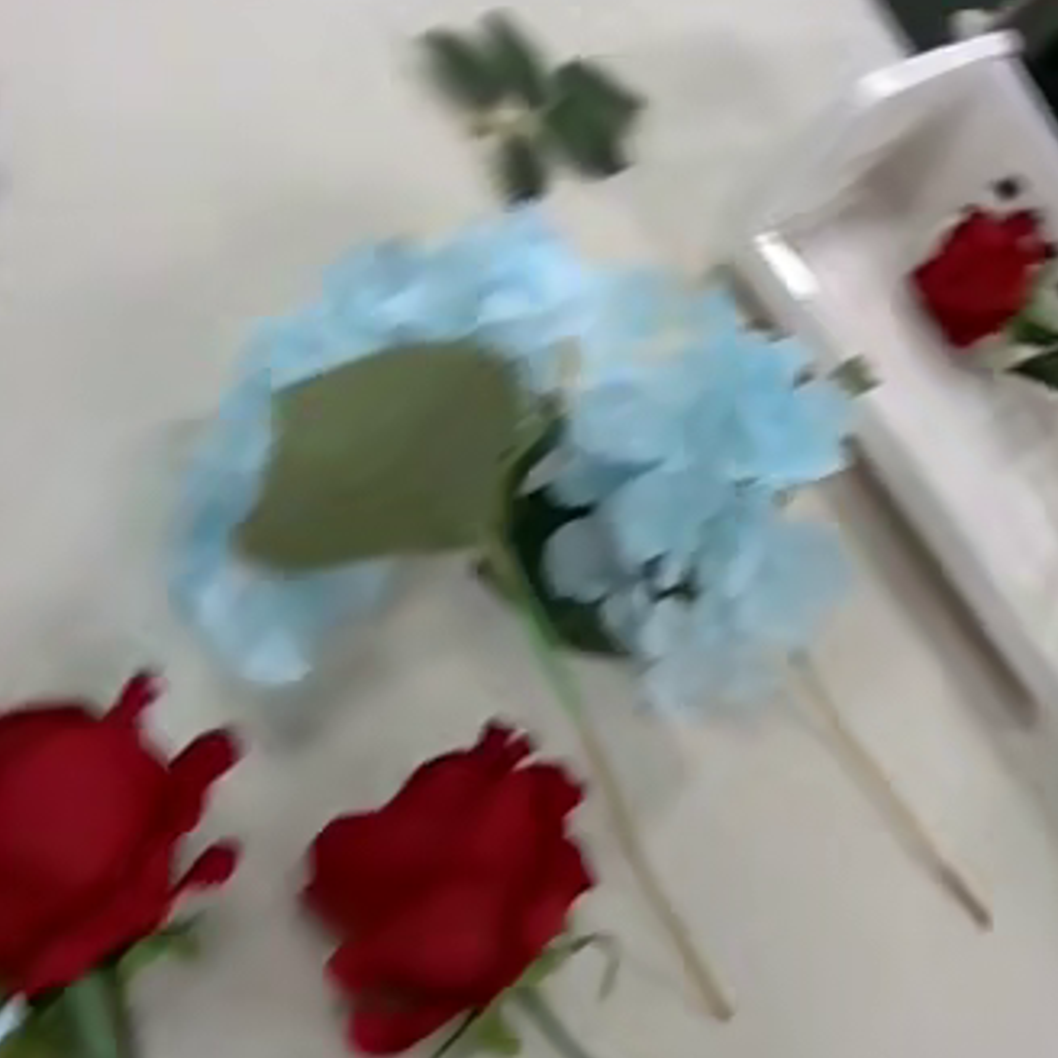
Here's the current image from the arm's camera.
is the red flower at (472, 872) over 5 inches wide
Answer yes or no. no
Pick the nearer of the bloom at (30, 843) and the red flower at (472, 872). the bloom
